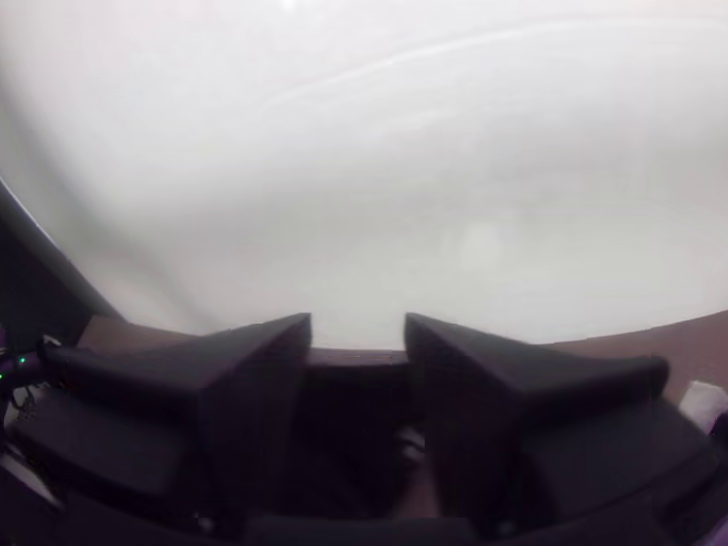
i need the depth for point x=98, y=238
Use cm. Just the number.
62.9
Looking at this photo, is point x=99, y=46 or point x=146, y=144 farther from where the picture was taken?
point x=146, y=144
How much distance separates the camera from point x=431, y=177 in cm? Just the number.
32.9
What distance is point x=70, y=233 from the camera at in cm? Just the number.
67.5
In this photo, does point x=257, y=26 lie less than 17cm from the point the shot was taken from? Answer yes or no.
No
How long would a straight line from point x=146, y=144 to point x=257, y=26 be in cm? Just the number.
25.4
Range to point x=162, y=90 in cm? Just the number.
31.4
